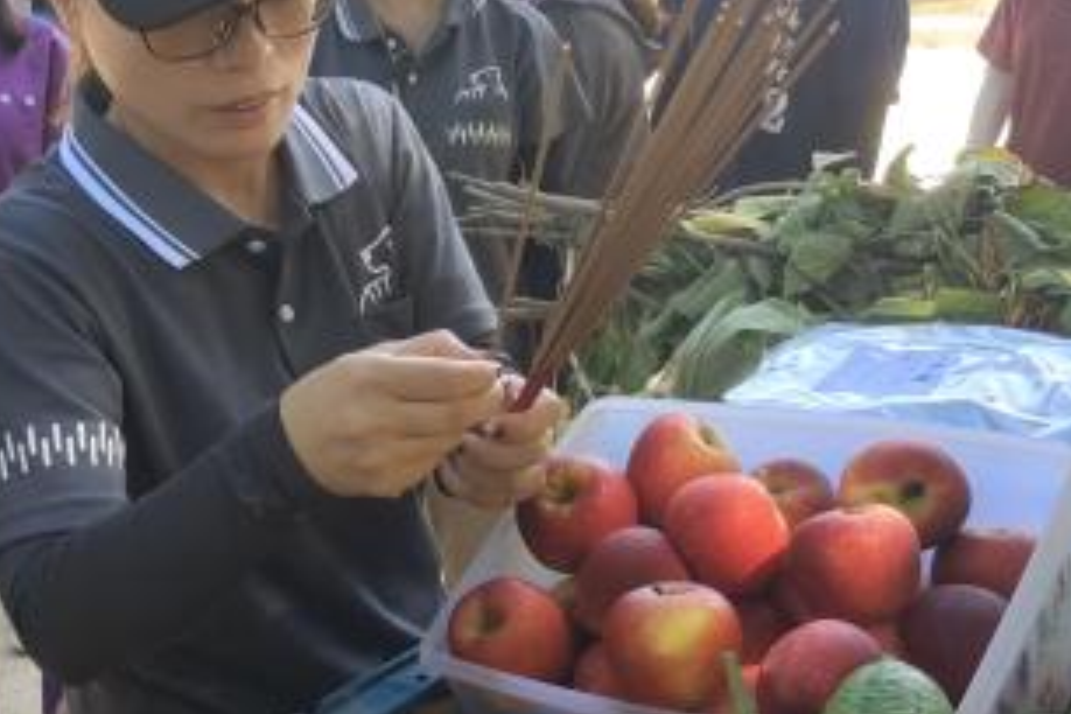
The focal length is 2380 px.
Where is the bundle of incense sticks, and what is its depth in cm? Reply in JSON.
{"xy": [691, 131], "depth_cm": 136.7}
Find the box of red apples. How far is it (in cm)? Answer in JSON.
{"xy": [764, 582], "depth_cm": 145.3}
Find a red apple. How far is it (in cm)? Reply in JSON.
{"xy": [670, 642], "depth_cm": 135.8}
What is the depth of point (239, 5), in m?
1.500
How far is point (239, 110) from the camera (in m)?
1.536
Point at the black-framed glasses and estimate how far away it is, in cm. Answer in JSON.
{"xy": [229, 19], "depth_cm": 150.5}
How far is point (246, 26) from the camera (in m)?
1.507
